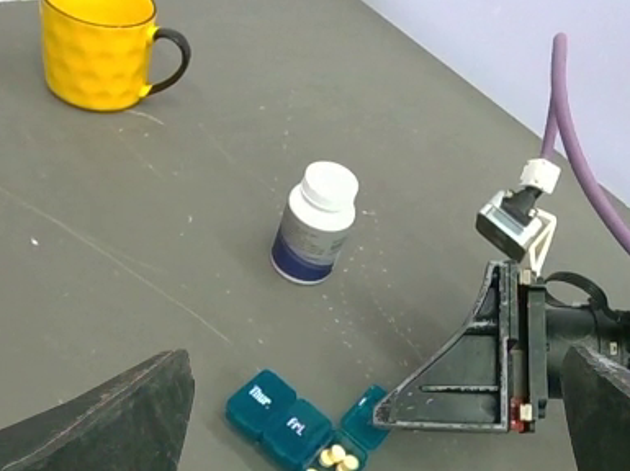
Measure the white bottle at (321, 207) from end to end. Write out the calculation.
Real span ~ 9.6 cm
Endpoints: (296, 282), (336, 164)
Apparent span = sqrt((336 - 296)**2 + (282 - 164)**2) = 125 px
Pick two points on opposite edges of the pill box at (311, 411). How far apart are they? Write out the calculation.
Real span ~ 8.6 cm
Endpoints: (265, 370), (368, 461)
Apparent span = sqrt((368 - 265)**2 + (461 - 370)**2) = 137 px
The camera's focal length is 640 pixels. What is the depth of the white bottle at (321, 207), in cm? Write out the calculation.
Depth = focal length * real span / apparent span = 640 * 9.6 / 125 = 49.2 cm
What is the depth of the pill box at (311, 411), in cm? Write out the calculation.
Depth = focal length * real span / apparent span = 640 * 8.6 / 137 = 40.2 cm
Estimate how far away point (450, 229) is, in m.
0.612
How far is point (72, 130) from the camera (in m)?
0.529
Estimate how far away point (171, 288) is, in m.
0.454
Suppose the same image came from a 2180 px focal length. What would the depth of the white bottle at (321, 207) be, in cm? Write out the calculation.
Depth = focal length * real span / apparent span = 2180 * 9.6 / 125 = 167.4 cm
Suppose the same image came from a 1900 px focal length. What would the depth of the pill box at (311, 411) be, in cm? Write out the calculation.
Depth = focal length * real span / apparent span = 1900 * 8.6 / 137 = 119.3 cm
